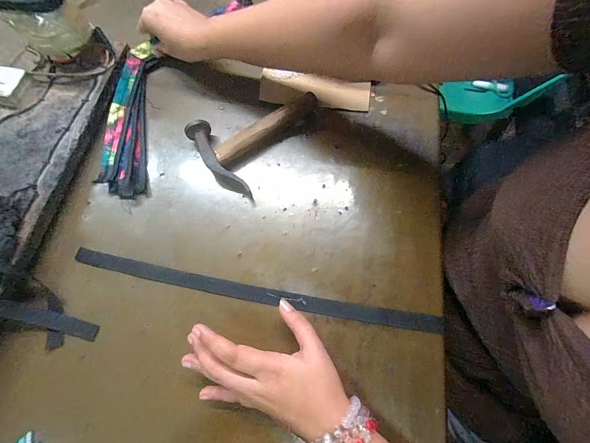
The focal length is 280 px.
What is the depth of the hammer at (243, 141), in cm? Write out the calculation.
Edge pixels: (308, 92), (238, 193)
Physical size parallel to the image plane: about 16.3 cm
Apparent size = sqrt((308 - 238)^2 + (193 - 92)^2) = 123 px
Distance from the camera = focal length * physical size / apparent size = 280 * 16.3 / 123 = 37.1 cm
